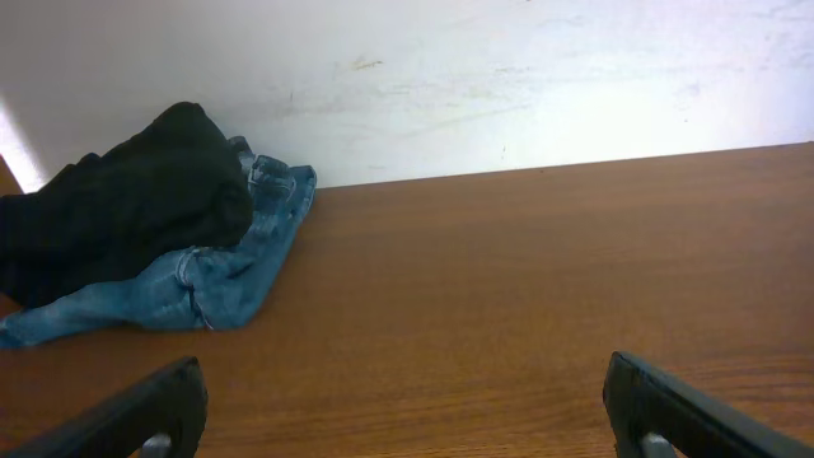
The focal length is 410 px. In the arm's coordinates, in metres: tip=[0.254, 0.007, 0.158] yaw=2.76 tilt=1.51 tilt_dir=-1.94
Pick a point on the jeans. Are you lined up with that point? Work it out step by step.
Jeans: at (201, 288)
Spot straight below the gripper: below the image
Error right in the image ≈ -0.181 m
Error up in the image ≈ 0.204 m
Image right, in the arm's axes = (cos(yaw), sin(yaw)) = (cos(2.76), sin(2.76)) = (-0.928, 0.372)
Image up, in the arm's axes = (-sin(yaw), cos(yaw)) = (-0.372, -0.928)
Move = error right × image right + error up × image up = -0.181 × (-0.928, 0.372) + 0.204 × (-0.372, -0.928) = (0.092, -0.257) m
Goal = tip + move = (0.254, 0.007) + (0.092, -0.257) = (0.346, -0.250) m
Distance to move = √(0.092² + (-0.257)²) = 0.273 m
Lined up (within 0.02 m)? 0.273 ≥ 0.02, so no
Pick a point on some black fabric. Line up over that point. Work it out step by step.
Black fabric: at (154, 199)
Spot straight below the gripper: below the image
Error right in the image ≈ -0.228 m
Error up in the image ≈ 0.257 m
Image right, in the arm's axes = (cos(yaw), sin(yaw)) = (cos(2.76), sin(2.76)) = (-0.928, 0.372)
Image up, in the arm's axes = (-sin(yaw), cos(yaw)) = (-0.372, -0.928)
Move = error right × image right + error up × image up = -0.228 × (-0.928, 0.372) + 0.257 × (-0.372, -0.928) = (0.116, -0.323) m
Goal = tip + move = (0.254, 0.007) + (0.116, -0.323) = (0.370, -0.316) m
Distance to move = √(0.116² + (-0.323)²) = 0.343 m
Lined up before the move (within 0.02 m)? 0.343 ≥ 0.02, so no
